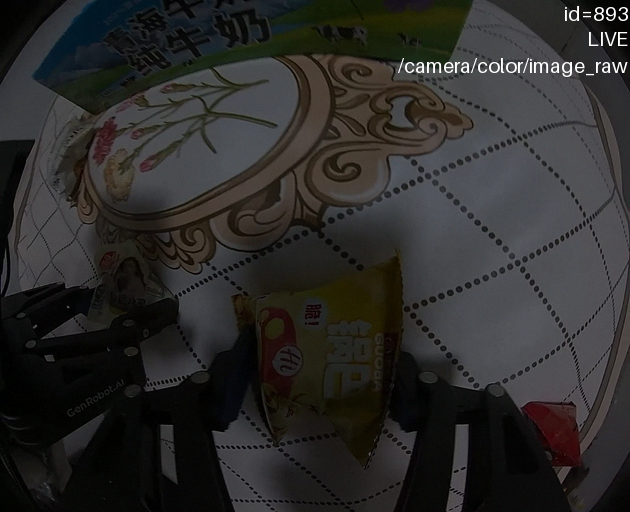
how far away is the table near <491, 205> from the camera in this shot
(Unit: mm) It's about 94 mm away.
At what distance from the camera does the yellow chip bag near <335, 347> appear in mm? About 90 mm.
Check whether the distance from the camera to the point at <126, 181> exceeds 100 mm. Yes
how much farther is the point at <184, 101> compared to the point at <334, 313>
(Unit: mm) Around 35 mm deeper.
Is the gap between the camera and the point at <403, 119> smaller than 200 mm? Yes
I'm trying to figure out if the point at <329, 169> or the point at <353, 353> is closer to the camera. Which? The point at <353, 353> is closest.
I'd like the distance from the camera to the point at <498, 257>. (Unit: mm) The camera is 94 mm from the point at <498, 257>.
